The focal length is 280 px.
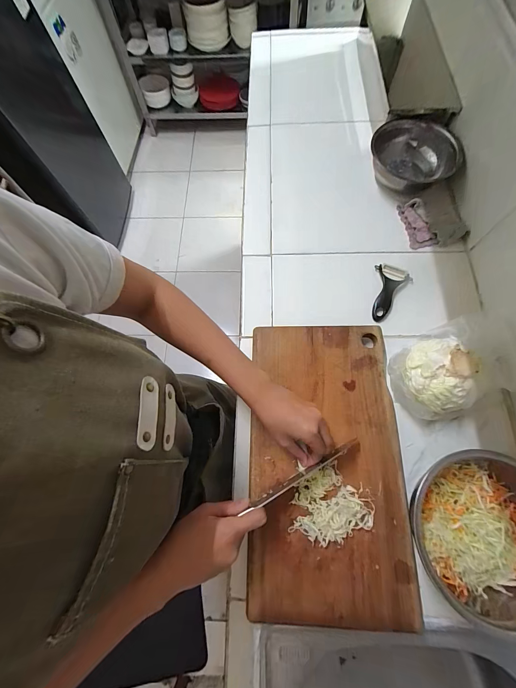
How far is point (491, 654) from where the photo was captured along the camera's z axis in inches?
14.25

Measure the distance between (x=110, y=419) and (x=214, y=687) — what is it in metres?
1.425

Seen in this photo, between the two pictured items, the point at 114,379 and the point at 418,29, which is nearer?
the point at 114,379

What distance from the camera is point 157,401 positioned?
26.2 centimetres

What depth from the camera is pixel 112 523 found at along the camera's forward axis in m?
0.202

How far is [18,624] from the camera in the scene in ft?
0.546

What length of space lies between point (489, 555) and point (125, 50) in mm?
2757

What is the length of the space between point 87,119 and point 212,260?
104.4cm

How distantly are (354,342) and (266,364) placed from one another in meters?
0.157

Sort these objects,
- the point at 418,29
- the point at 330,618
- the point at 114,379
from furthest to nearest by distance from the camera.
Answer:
the point at 418,29, the point at 330,618, the point at 114,379

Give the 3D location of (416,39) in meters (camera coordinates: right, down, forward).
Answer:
(0.502, -0.963, 0.882)

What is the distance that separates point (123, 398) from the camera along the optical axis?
0.757 feet

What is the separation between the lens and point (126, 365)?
9.69 inches

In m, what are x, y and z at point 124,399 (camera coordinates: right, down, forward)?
(-0.111, 0.046, 0.231)

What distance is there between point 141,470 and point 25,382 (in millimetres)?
168

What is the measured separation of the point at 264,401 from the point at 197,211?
1.803m

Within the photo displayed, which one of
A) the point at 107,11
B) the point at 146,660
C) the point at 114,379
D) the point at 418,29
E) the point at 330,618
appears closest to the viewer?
the point at 114,379

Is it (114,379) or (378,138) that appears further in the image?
(378,138)

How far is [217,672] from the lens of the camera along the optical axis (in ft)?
3.477

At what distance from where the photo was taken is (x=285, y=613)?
0.368 m

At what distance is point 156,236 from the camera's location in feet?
6.394

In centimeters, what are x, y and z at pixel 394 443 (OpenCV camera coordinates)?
(21.0, 15.3, 42.8)

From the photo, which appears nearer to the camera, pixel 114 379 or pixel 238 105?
pixel 114 379
